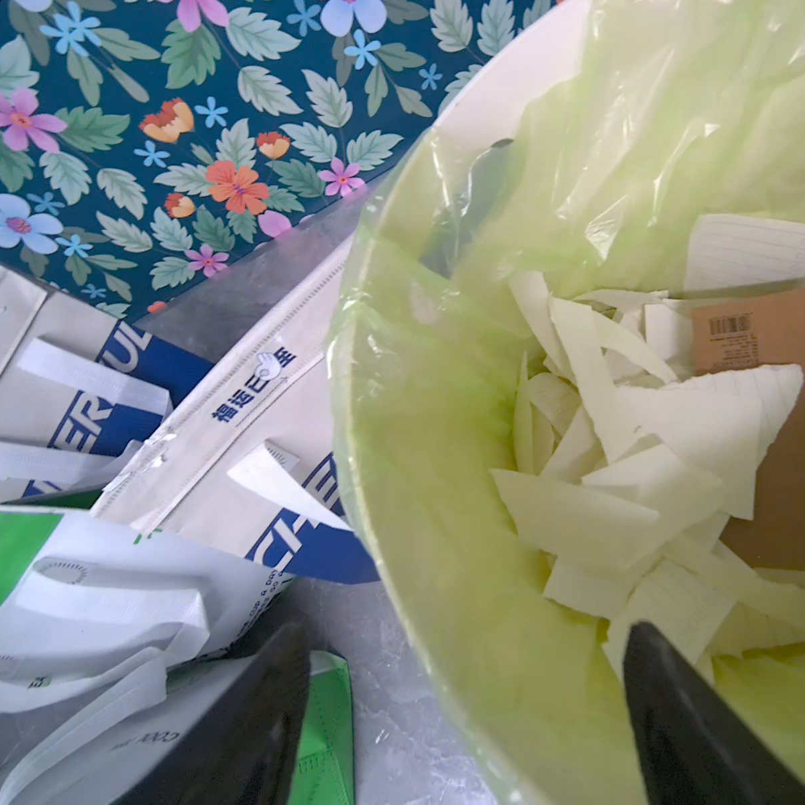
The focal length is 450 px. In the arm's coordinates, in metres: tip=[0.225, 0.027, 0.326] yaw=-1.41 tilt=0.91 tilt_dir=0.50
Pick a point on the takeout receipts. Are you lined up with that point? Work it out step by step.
Takeout receipts: at (646, 447)
Spot straight below the gripper: (567, 616)
Offset right in the image: about 0.044 m
Offset up in the image: about 0.082 m
Image right, in the arm's axes = (cos(yaw), sin(yaw)) = (cos(-1.41), sin(-1.41)) = (0.160, -0.987)
Image up, in the arm's axes = (-sin(yaw), cos(yaw)) = (0.987, 0.160)
Move = offset right * image right + offset up * image up = 0.044 * (0.160, -0.987) + 0.082 * (0.987, 0.160) = (0.088, -0.030) m
Target = tip + move = (0.225, 0.027) + (0.088, -0.030) = (0.313, -0.003) m
Distance to move = sqrt(0.088^2 + (-0.030)^2) = 0.093 m
Lined up (within 0.02 m)? 0.093 >= 0.02, so no
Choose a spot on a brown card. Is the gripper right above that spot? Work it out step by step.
Brown card: at (792, 447)
Spot straight below the gripper: (567, 616)
Offset right in the image: about 0.116 m
Offset up in the image: about 0.078 m
Image right, in the arm's axes = (cos(yaw), sin(yaw)) = (cos(-1.41), sin(-1.41)) = (0.160, -0.987)
Image up, in the arm's axes = (-sin(yaw), cos(yaw)) = (0.987, 0.160)
Move = offset right * image right + offset up * image up = 0.116 * (0.160, -0.987) + 0.078 * (0.987, 0.160) = (0.096, -0.102) m
Target = tip + move = (0.225, 0.027) + (0.096, -0.102) = (0.321, -0.075) m
Distance to move = sqrt(0.096^2 + (-0.102)^2) = 0.140 m
Lined up (within 0.02 m)? 0.140 >= 0.02, so no
